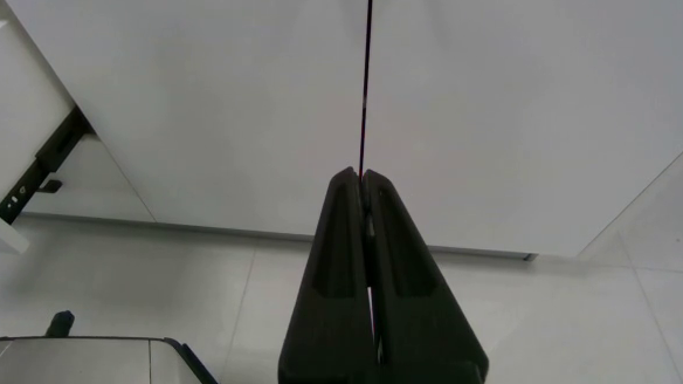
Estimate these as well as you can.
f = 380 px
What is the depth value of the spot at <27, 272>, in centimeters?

That's 74.7 centimeters.

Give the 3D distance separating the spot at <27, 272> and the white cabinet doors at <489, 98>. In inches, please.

Straight line: 35.0 inches.

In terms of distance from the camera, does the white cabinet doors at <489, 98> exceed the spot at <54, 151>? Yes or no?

No.

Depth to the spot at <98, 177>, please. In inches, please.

Roughly 23.8 inches from the viewpoint.

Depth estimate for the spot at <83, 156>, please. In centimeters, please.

Around 56.7 centimeters.

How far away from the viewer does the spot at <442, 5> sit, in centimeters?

The camera is 33.4 centimeters from the spot at <442, 5>.

